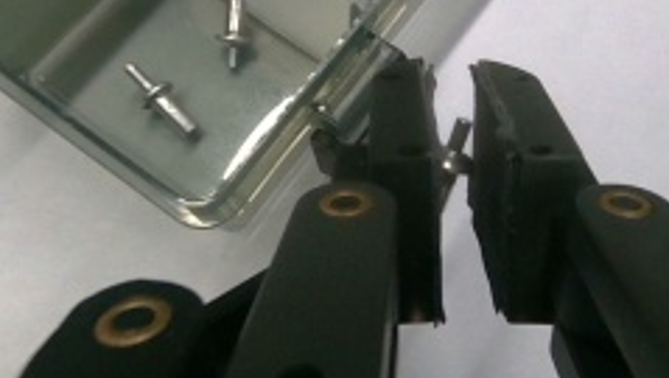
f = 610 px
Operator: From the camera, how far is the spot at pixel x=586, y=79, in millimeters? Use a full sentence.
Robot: From where the picture was taken, the spot at pixel x=586, y=79 is about 155 millimeters away.
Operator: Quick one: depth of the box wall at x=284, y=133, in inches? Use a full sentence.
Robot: Along the camera's viewing axis, the box wall at x=284, y=133 is 4.4 inches out.
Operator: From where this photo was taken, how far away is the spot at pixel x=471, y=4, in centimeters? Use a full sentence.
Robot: Relative to the camera, the spot at pixel x=471, y=4 sits at a depth of 16.0 centimeters.
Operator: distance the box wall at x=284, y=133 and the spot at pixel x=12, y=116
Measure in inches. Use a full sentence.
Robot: A straight line from the box wall at x=284, y=133 to the spot at pixel x=12, y=116 would be 3.1 inches long.
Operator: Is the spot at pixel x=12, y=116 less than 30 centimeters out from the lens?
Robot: Yep.
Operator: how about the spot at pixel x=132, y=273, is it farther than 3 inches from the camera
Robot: Yep.
